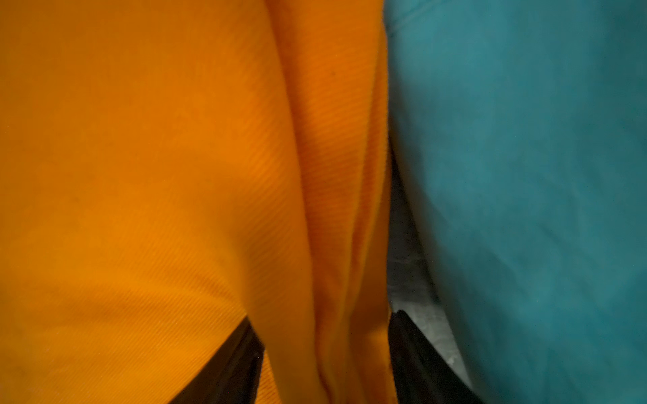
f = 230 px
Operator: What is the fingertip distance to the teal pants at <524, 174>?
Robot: 8.5 centimetres.
